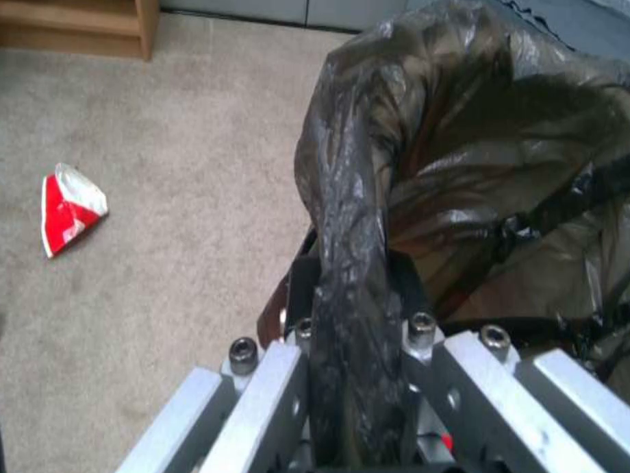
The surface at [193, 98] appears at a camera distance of 1029 mm.
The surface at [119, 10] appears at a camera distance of 1121 mm.
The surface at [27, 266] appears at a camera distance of 621 mm.
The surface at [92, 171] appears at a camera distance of 790 mm.
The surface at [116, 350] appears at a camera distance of 562 mm.
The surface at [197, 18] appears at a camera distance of 1366 mm.
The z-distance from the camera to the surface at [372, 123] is 127 mm.
